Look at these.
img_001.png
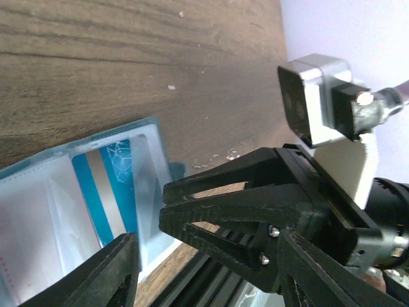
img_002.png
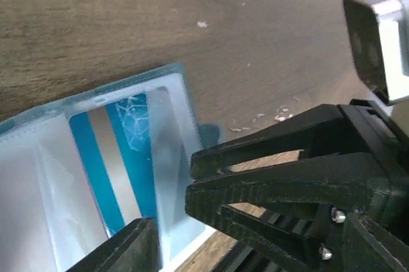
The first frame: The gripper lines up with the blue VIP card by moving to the left.
